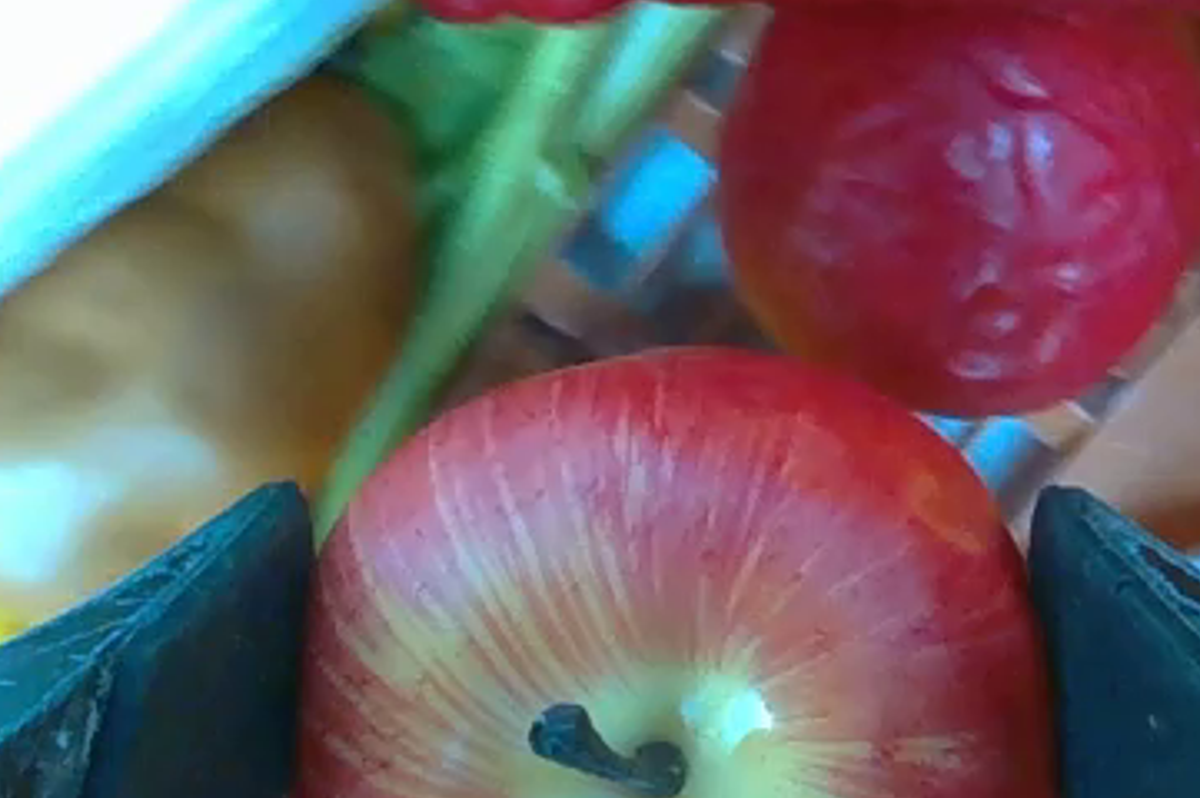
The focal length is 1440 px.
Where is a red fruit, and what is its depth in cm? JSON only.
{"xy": [676, 543], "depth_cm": 12.3}
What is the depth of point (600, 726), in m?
0.123
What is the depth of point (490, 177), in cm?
23.1
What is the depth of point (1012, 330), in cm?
17.7
